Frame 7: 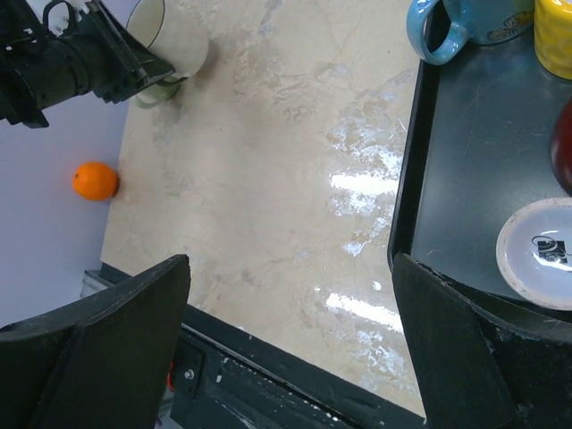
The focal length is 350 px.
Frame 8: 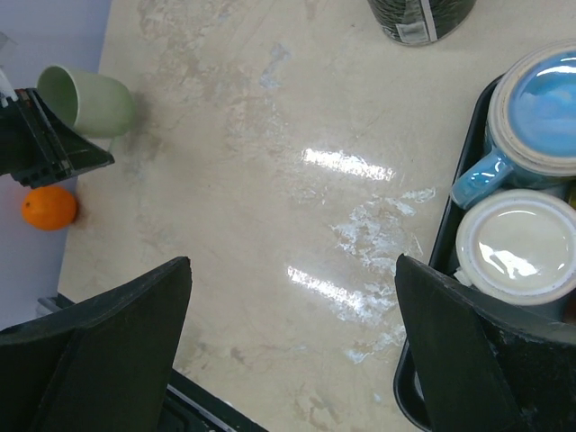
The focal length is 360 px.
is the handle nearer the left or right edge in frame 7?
Right.
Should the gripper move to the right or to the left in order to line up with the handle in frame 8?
Right.
